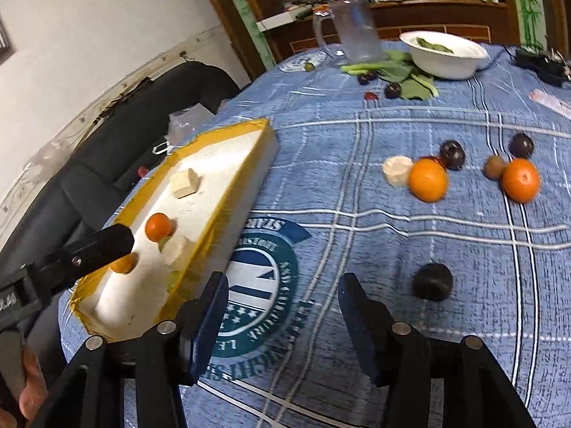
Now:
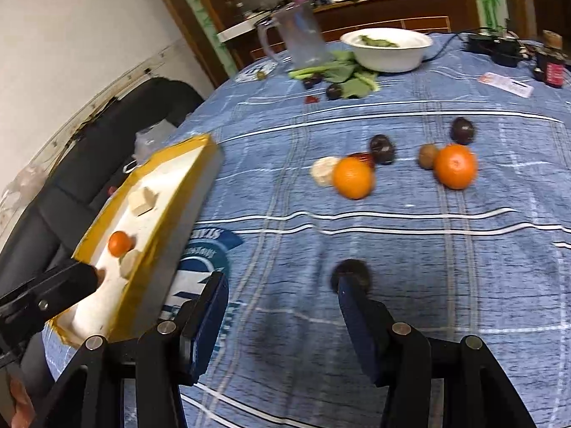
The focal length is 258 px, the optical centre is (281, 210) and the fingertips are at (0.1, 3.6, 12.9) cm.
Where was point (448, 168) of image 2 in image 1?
[518, 181]
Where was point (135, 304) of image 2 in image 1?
[183, 294]
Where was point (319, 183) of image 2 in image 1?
[391, 182]
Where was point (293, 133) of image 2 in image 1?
[356, 128]
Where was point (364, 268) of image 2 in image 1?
[448, 272]
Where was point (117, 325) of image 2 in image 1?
[159, 315]
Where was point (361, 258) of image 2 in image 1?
[440, 262]
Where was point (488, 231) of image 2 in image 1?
[547, 245]
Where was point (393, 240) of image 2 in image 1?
[467, 246]
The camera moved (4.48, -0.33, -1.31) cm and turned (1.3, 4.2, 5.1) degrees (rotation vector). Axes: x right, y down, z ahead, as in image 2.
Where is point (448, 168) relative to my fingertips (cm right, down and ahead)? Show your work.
In image 1: (518, 181)
Lens distortion: too large to triangulate
Depth ≈ 16.4 cm
Right of the camera ≈ 12.7 cm
Down from the camera ≈ -3.2 cm
Offset = (right, down, depth) − fingertips = (12.7, -3.2, 16.4) − (0.1, 3.6, 12.9) = (12.6, -6.8, 3.5) cm
Would closing now pinch that exact spot? no
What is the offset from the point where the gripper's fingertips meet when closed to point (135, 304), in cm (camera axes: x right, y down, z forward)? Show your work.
In image 1: (183, 294)
Lens distortion: too large to triangulate
Depth ≈ 17.7 cm
Right of the camera ≈ -12.0 cm
Down from the camera ≈ 7.7 cm
Offset = (right, down, depth) − fingertips = (-12.0, 7.7, 17.7) − (0.1, 3.6, 12.9) = (-12.1, 4.1, 4.8) cm
Would closing now pinch that exact spot? no
